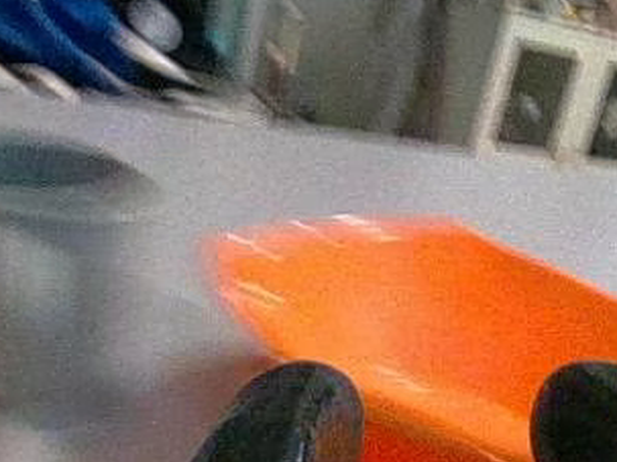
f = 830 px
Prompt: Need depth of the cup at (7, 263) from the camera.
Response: 0.261 metres

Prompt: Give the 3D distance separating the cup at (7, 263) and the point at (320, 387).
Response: 0.194 metres

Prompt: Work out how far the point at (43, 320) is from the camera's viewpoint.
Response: 0.274 metres

